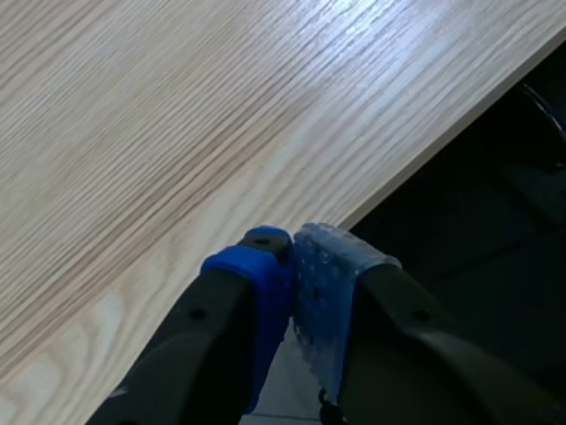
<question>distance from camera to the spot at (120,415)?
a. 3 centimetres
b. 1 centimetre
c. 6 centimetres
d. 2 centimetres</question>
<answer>c</answer>
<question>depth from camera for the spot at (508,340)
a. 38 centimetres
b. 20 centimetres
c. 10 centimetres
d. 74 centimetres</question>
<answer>a</answer>
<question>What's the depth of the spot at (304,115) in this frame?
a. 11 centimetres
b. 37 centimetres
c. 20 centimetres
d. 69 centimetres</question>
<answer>c</answer>
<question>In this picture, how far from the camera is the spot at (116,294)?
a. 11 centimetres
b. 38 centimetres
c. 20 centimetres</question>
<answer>c</answer>
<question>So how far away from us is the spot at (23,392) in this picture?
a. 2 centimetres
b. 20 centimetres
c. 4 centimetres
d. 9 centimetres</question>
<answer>b</answer>
